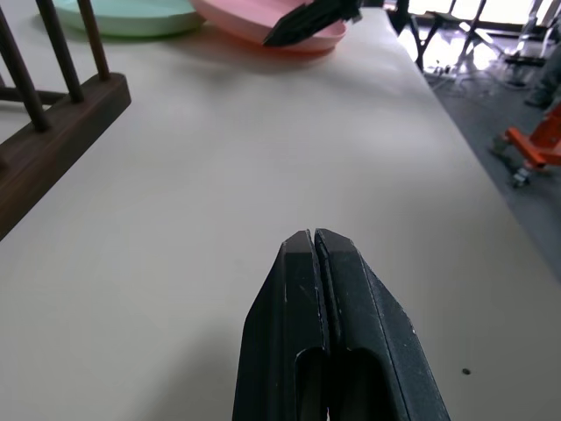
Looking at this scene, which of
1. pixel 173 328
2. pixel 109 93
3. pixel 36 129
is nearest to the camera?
pixel 173 328

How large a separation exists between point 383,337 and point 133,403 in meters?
0.09

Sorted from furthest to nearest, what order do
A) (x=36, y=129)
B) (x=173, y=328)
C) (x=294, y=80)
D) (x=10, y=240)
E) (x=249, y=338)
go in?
(x=294, y=80)
(x=36, y=129)
(x=10, y=240)
(x=173, y=328)
(x=249, y=338)

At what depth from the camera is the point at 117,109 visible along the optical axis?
0.24m

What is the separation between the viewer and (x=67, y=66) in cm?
20.3

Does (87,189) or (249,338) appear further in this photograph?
(87,189)

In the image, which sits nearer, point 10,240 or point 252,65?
point 10,240

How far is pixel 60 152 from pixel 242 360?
17.8 cm

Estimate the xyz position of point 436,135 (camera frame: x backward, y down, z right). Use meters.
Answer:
(-0.261, -0.058, 0.118)

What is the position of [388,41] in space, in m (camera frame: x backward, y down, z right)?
(-0.450, -0.224, 0.142)

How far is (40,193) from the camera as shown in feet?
0.57

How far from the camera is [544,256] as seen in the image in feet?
0.56

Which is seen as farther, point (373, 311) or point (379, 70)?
point (379, 70)

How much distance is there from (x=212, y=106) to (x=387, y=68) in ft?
0.67

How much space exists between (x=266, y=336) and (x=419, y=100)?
11.93 inches

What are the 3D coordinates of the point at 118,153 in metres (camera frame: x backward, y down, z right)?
(-0.210, -0.036, -0.099)

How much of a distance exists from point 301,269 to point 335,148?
0.17 m

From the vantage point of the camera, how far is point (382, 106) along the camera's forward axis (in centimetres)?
29.2

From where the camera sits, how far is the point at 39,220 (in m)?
0.16

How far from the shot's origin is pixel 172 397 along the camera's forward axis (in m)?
0.11

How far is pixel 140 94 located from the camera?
0.27m

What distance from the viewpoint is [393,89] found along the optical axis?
1.053 ft
